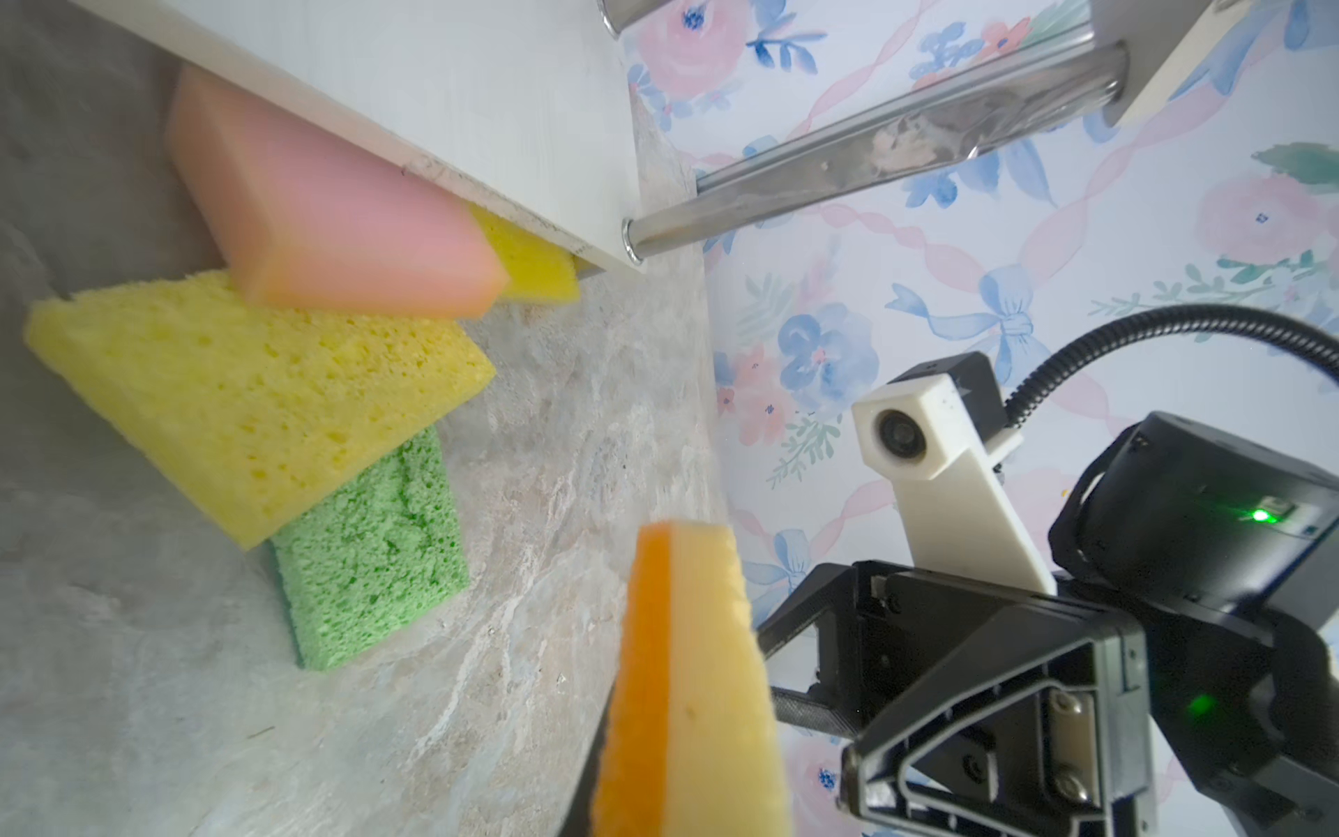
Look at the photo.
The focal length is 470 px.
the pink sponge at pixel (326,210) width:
66 millimetres
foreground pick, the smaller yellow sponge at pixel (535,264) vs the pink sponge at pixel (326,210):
the pink sponge
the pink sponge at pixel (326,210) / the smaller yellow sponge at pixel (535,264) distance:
153 millimetres
